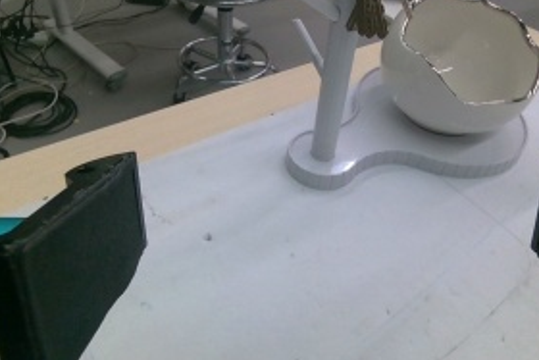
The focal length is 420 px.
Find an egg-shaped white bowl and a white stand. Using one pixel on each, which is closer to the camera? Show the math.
Egg-shaped white bowl: pixel (462, 56), depth ≈ 40.2 cm
White stand: pixel (382, 141), depth ≈ 36.1 cm
Comparison: 36.1 < 40.2
Closer: white stand
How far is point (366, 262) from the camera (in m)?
0.284
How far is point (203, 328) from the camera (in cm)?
24.0
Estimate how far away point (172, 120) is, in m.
0.401
